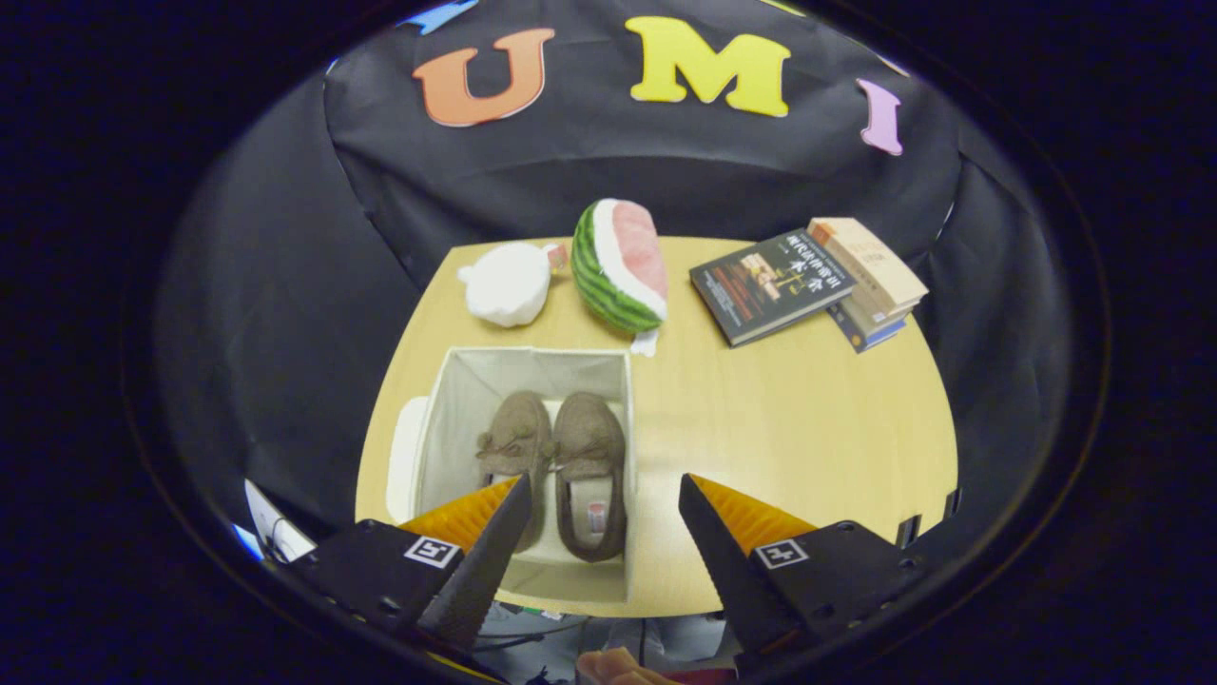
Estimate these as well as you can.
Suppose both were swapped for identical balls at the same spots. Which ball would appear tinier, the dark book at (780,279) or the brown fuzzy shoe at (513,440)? the dark book
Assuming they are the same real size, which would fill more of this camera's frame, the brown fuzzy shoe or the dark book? the brown fuzzy shoe
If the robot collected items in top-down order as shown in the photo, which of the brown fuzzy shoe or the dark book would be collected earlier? the dark book
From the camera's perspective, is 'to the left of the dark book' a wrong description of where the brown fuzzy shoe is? no
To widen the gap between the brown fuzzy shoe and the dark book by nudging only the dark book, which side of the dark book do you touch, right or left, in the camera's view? left
